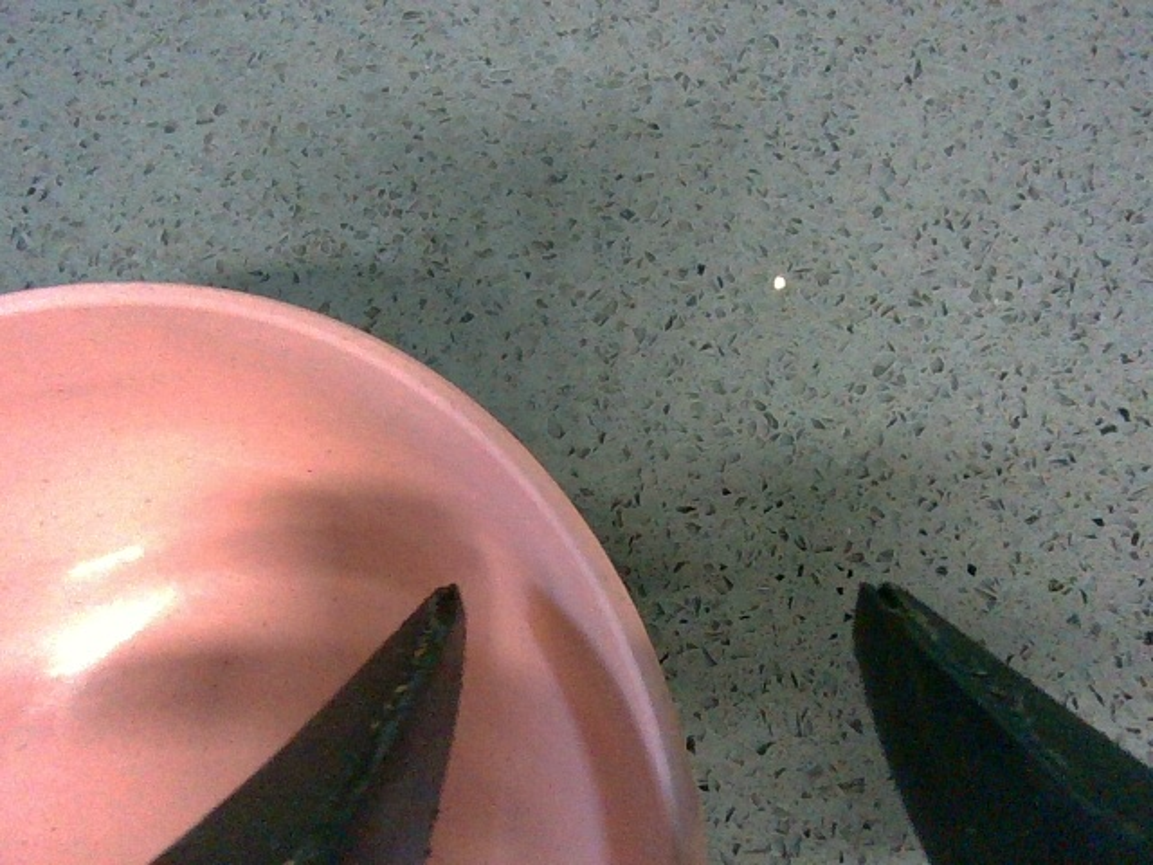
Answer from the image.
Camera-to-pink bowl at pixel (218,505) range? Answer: It's about 12.4 cm away.
